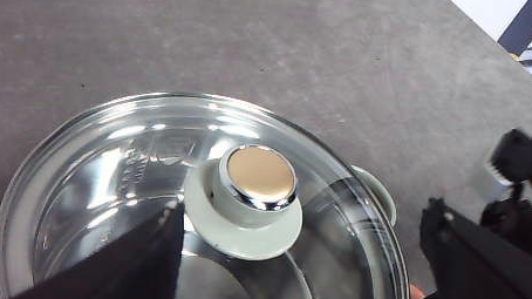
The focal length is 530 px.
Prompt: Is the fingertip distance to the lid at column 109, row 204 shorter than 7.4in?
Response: no

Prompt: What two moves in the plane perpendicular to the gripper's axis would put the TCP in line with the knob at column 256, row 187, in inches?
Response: 1.1in to the left / 2.5in down

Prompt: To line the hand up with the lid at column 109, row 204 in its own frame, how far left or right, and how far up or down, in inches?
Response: 4.9in to the left / 4.1in down

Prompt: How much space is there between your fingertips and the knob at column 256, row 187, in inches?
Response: 6.1in

